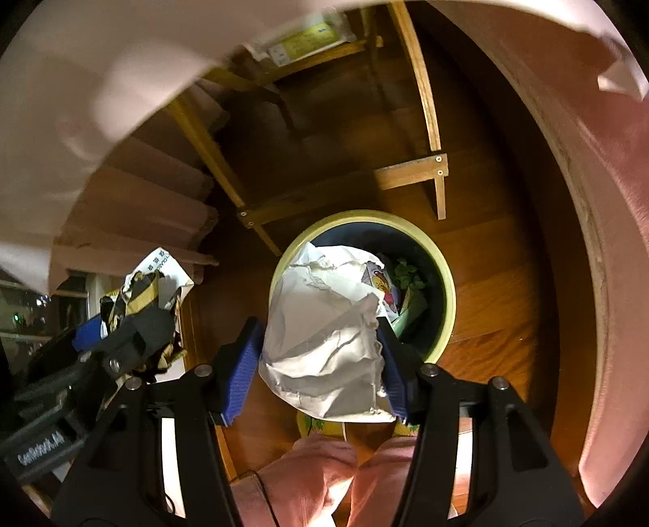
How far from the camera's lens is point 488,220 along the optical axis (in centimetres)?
46.8

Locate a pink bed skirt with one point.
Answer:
(608, 243)

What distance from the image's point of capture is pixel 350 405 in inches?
3.54

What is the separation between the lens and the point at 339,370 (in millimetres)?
96

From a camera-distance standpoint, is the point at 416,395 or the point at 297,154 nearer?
the point at 416,395

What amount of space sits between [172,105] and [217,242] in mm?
487

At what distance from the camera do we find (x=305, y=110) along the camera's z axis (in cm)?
70.3

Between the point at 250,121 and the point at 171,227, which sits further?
the point at 250,121

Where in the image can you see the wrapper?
[149, 284]

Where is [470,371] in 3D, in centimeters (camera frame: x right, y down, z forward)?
(34.0, 26.5, 43.8)

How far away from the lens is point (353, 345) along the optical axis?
98 mm

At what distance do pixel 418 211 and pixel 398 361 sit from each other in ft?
1.664

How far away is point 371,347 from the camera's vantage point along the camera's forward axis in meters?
0.096

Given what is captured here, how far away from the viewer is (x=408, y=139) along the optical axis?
0.577 m

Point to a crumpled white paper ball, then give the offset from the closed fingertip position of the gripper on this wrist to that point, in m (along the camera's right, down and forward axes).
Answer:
(325,324), offset (0.001, -0.006, -0.025)

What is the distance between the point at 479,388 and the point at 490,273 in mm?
504

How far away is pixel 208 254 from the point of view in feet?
2.377

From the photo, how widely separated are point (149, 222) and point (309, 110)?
1.870ft

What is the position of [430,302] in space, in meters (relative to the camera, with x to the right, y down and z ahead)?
(0.173, 0.074, 0.355)

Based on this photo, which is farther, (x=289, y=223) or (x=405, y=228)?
(x=289, y=223)

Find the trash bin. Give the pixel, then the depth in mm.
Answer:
[444, 279], 273 mm
